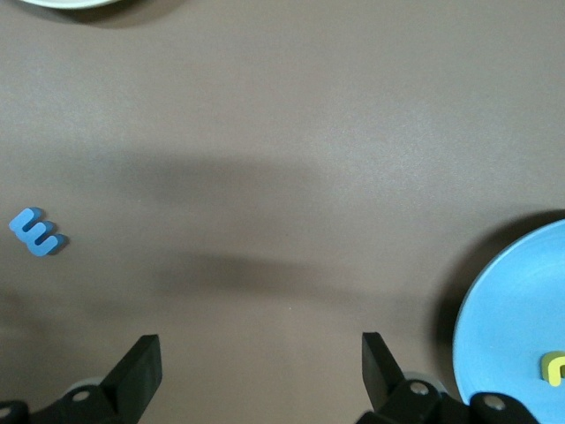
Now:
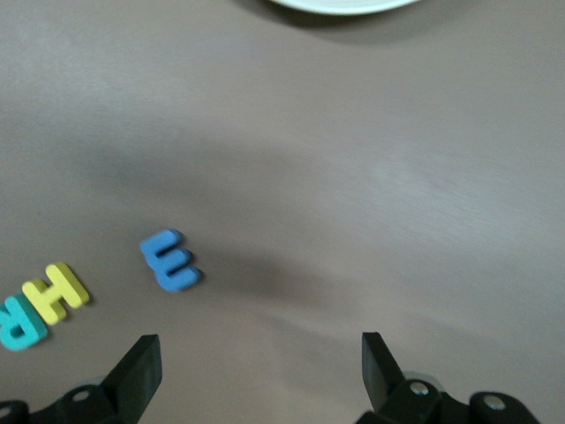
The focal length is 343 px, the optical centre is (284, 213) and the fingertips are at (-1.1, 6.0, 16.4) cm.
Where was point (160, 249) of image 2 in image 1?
[25, 225]
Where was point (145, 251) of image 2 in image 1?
[13, 228]
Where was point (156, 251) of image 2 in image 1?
[23, 227]
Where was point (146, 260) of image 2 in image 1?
[16, 235]
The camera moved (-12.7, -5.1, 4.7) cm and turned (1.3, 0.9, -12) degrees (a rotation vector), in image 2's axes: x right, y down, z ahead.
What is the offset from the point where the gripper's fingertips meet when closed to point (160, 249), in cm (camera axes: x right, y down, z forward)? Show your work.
Same point in image 1: (25, 225)
Lens distortion: small
Corrected for the turn = (25, 225) rotated by (-1.3, -0.9, 12) degrees = (19, 178)
Parallax in x = 19 − 160 = -141 px
Pixels from centre = 19 − 284 = -265 px
Depth = (focal length × move right − pixels from centre × move ahead) ÷ parallax = (343 × (-12.7) − (-265) × 4.7) ÷ (-141) = (-4356.1 − (-1245.5)) ÷ (-141) = -3110.6 ÷ (-141) = 22.1 cm
Right of the camera = (x − centre x) × depth ÷ focal length = (160 − 284) × 22.1 ÷ 343 = -8.0 cm
Down from the camera = (y − centre y) × depth ÷ focal length = (249 − 213) × 22.1 ÷ 343 = 2.3 cm
From the fingertips = (right, down, depth) − fingertips = (-8.0, 2.3, 22.1) − (-1.1, 6.0, 16.4) = (-6.9, -3.7, 5.7) cm
Between the fingers? no
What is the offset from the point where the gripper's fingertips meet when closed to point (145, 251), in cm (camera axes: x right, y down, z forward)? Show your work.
Same point in image 1: (13, 228)
Lens distortion: small
Corrected for the turn = (13, 228) rotated by (-1.3, -0.9, 12) degrees = (6, 178)
Parallax in x = 6 − 145 = -139 px
Pixels from centre = 6 − 284 = -278 px
Depth = (focal length × move right − pixels from centre × move ahead) ÷ parallax = (343 × (-12.7) − (-278) × 4.7) ÷ (-139) = (-4356.1 − (-1306.6)) ÷ (-139) = -3049.5 ÷ (-139) = 21.9 cm
Right of the camera = (x − centre x) × depth ÷ focal length = (145 − 284) × 21.9 ÷ 343 = -8.9 cm
Down from the camera = (y − centre y) × depth ÷ focal length = (251 − 213) × 21.9 ÷ 343 = 2.4 cm
From the fingertips = (right, down, depth) − fingertips = (-8.9, 2.4, 21.9) − (-1.1, 6.0, 16.4) = (-7.8, -3.6, 5.5) cm
Between the fingers? no
